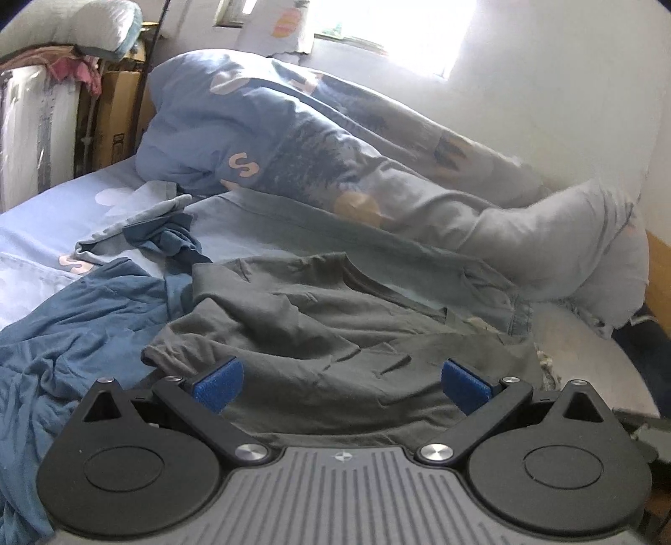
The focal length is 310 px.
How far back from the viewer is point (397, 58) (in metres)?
0.883

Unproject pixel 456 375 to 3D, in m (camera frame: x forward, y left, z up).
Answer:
(0.124, -0.047, -0.037)

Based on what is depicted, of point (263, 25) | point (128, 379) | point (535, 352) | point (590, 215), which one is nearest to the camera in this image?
point (128, 379)

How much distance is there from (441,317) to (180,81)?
0.727 m

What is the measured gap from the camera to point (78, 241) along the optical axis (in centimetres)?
30.3

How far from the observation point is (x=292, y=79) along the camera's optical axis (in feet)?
2.024

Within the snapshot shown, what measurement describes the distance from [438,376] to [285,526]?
255 mm

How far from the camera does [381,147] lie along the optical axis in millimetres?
613

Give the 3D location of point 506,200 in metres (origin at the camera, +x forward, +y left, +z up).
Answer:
(0.722, -0.421, 0.228)

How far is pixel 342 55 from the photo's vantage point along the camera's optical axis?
0.889 metres

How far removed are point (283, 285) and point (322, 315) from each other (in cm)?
6.6

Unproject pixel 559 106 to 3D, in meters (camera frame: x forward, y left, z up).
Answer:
(0.858, -0.835, 0.710)

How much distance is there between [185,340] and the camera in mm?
205

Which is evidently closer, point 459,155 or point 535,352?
point 535,352

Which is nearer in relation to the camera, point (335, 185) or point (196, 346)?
point (196, 346)

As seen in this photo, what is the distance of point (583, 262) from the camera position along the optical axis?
0.640m

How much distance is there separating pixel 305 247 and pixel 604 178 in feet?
4.412

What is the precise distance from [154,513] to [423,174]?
71.4cm

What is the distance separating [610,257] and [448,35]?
3.142 feet

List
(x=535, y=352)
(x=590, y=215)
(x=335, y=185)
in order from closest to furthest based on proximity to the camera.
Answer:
(x=535, y=352) < (x=335, y=185) < (x=590, y=215)

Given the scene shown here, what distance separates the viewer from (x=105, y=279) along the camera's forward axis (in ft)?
0.938

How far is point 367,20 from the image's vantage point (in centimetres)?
86.9

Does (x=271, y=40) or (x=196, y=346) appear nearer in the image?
(x=196, y=346)
